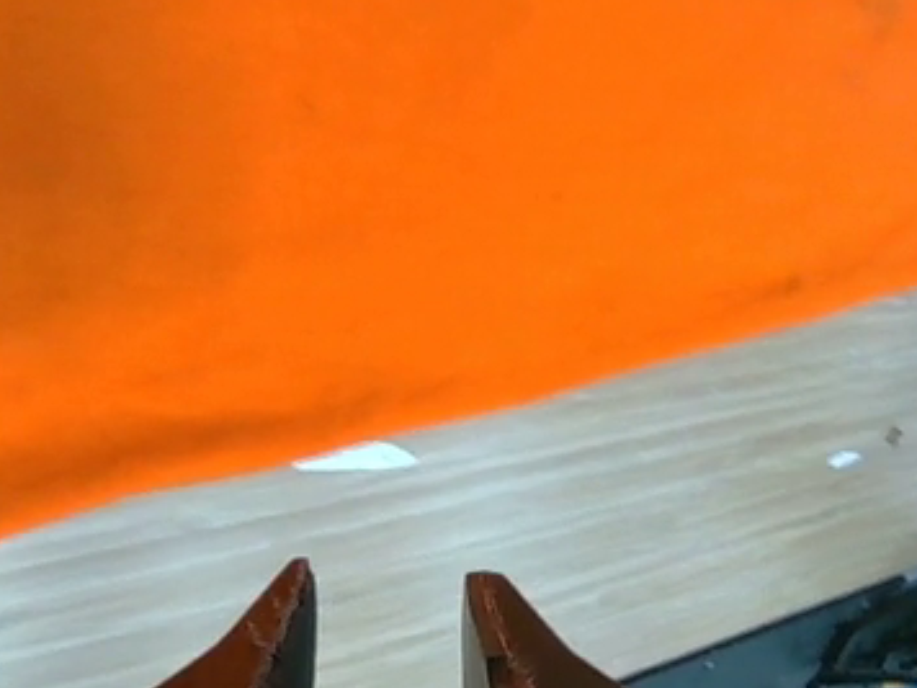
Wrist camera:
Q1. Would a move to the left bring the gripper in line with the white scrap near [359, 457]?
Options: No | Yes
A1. Yes

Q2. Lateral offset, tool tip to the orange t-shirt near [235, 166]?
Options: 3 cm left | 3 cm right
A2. 3 cm left

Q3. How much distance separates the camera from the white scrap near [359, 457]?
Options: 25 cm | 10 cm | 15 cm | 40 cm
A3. 25 cm

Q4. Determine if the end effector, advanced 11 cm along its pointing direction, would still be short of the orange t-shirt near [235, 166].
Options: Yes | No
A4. No

